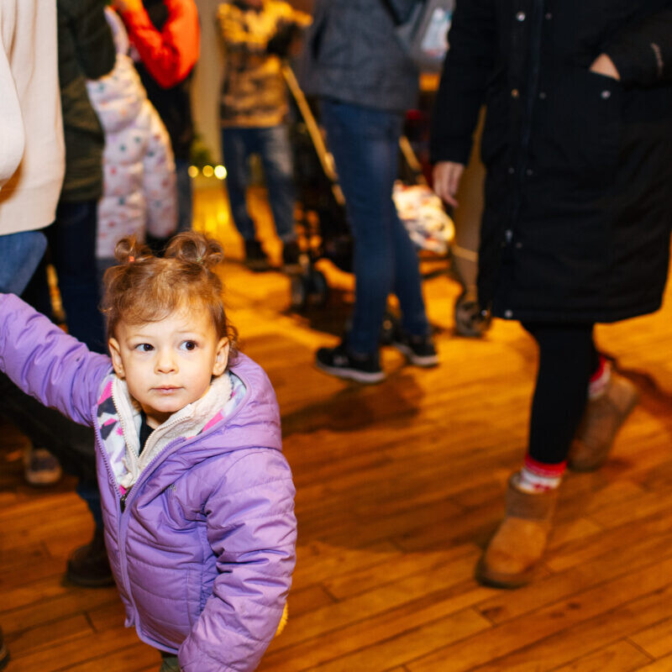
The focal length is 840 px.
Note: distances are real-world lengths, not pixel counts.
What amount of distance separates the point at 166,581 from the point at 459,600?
75cm

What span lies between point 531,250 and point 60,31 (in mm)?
1007

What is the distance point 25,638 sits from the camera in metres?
1.57

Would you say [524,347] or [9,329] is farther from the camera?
[524,347]

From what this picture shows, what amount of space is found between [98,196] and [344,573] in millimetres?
932

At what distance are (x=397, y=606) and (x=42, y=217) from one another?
3.27ft

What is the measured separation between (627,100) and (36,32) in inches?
40.7

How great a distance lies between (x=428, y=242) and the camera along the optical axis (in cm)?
309

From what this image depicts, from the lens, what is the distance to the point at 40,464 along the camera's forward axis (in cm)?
208

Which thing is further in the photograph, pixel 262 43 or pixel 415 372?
pixel 262 43

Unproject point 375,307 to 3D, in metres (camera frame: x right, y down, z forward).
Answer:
(0.13, -0.09, 2.71)

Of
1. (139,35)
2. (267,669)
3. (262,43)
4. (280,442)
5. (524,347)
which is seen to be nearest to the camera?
(280,442)

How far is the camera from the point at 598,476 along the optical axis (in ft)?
7.16

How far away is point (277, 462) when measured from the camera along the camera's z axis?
1130 mm

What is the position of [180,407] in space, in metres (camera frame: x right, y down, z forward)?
(-0.21, 0.10, 1.12)

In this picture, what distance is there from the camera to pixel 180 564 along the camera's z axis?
117 cm

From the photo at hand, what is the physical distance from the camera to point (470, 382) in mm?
2740

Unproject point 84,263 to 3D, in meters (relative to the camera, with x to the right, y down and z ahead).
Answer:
(-0.54, -0.16, 1.80)

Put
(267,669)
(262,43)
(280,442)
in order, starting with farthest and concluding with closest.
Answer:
1. (262,43)
2. (267,669)
3. (280,442)

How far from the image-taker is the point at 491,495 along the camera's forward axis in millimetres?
2100

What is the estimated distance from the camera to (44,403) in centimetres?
132

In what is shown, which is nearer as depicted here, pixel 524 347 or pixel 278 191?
pixel 524 347

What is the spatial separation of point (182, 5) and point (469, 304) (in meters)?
1.45
